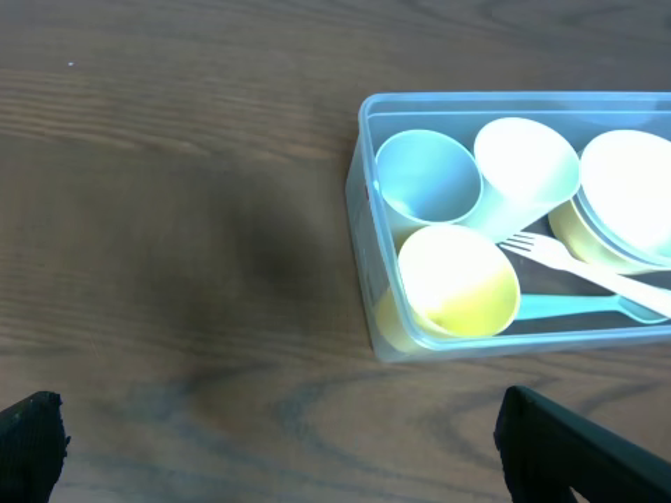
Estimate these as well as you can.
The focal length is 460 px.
[INFO] the container @ (x=583, y=113) lateral position vs fingertips: Right by 10 in.
[INFO] TCP approach offset of the container @ (x=583, y=113): 12 in.
